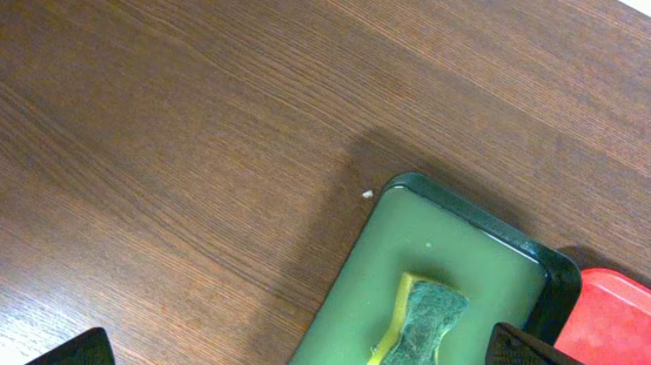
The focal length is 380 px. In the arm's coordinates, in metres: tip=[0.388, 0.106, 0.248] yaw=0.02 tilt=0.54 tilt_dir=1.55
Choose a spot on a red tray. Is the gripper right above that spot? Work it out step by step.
Red tray: pixel (619, 335)
Where the gripper would land: (295, 271)
Error right in the picture ≈ 0.305 m
Error up in the picture ≈ -0.058 m
Picture right, in the arm's axes = (cos(yaw), sin(yaw)) = (cos(0.02), sin(0.02)) = (1.000, 0.020)
Picture up, in the arm's axes = (-sin(yaw), cos(yaw)) = (-0.020, 1.000)
Move = error right * picture right + error up * picture up = 0.305 * (1.000, 0.020) + (-0.058) * (-0.020, 1.000) = (0.306, -0.052) m
Goal = tip + move = (0.388, 0.106) + (0.306, -0.052) = (0.694, 0.054) m
Distance to move = sqrt(0.306^2 + (-0.052)^2) = 0.310 m
Lined up (within 0.02 m)? 0.310 >= 0.02, so no
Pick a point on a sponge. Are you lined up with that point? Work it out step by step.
Sponge: pixel (431, 305)
Where the gripper would land: (295, 271)
Error right in the picture ≈ 0.117 m
Error up in the picture ≈ -0.026 m
Picture right, in the arm's axes = (cos(yaw), sin(yaw)) = (cos(0.02), sin(0.02)) = (1.000, 0.020)
Picture up, in the arm's axes = (-sin(yaw), cos(yaw)) = (-0.020, 1.000)
Move = error right * picture right + error up * picture up = 0.117 * (1.000, 0.020) + (-0.026) * (-0.020, 1.000) = (0.118, -0.024) m
Goal = tip + move = (0.388, 0.106) + (0.118, -0.024) = (0.506, 0.082) m
Distance to move = sqrt(0.118^2 + (-0.024)^2) = 0.120 m
Lined up (within 0.02 m)? 0.120 >= 0.02, so no
